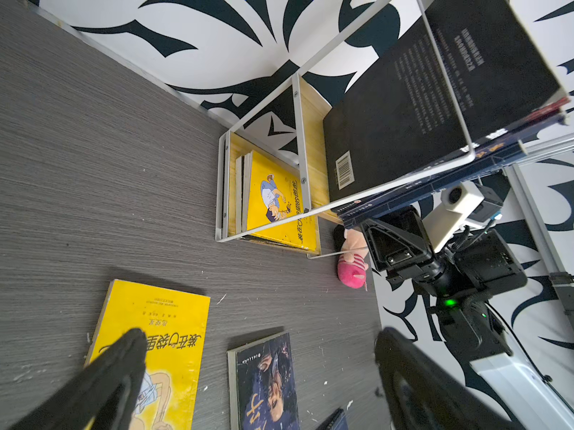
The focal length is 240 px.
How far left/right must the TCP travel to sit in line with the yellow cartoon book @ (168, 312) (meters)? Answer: 0.119 m to the left
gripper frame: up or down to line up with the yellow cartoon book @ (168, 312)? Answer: down
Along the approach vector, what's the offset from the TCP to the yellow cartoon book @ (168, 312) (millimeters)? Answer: about 167 mm
